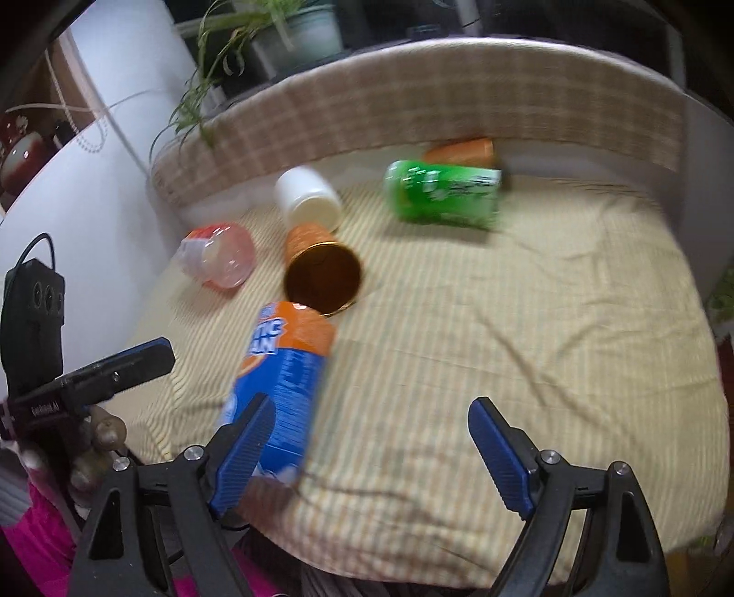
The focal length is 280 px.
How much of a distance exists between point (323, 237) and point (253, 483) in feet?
0.72

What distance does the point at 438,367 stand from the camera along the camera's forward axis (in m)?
0.20

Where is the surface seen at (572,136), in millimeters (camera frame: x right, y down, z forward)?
(246, -219, 218)

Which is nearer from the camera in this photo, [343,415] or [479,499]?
[479,499]

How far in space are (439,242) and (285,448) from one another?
235mm

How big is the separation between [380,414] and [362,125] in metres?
0.33

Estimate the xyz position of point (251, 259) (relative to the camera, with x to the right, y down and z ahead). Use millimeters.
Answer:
(-153, -77, 342)

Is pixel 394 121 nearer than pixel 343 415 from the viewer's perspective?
No

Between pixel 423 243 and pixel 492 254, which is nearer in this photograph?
pixel 492 254

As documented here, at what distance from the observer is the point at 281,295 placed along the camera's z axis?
0.30 meters

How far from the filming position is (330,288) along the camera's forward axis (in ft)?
0.84

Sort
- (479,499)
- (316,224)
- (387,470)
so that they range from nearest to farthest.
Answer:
(479,499), (387,470), (316,224)

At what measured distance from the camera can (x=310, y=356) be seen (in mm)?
192

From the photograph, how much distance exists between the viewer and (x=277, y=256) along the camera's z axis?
347 millimetres

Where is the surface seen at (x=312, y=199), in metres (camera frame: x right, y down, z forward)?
(-0.062, -0.130, 0.288)

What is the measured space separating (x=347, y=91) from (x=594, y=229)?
1.063 ft

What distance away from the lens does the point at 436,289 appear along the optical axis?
0.24 meters

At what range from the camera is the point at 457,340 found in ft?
0.69

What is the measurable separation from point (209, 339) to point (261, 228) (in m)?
0.20

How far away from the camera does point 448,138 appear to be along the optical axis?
287 millimetres

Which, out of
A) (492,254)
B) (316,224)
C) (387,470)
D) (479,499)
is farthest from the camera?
(316,224)

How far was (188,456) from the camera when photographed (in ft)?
0.21
